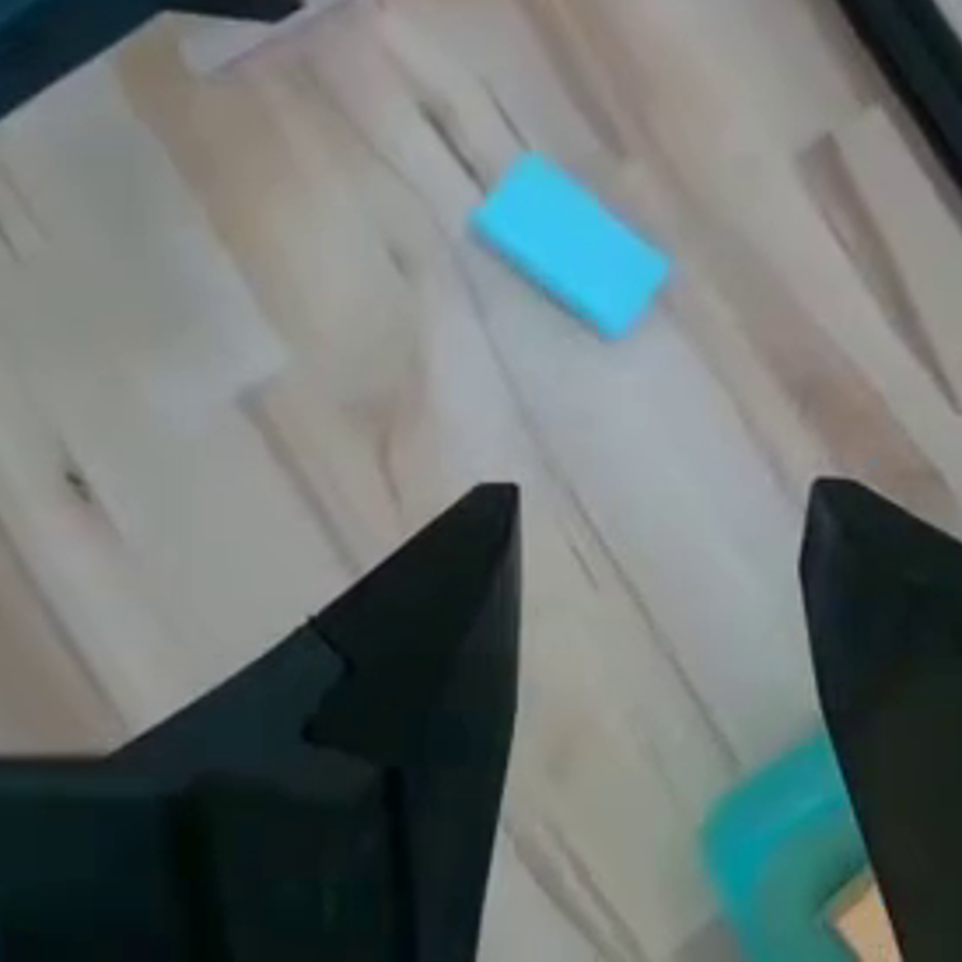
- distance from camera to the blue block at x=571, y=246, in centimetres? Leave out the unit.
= 36.2
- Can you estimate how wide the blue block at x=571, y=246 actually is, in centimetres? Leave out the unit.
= 3.5
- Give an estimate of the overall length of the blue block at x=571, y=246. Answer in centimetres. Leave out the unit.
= 6.4
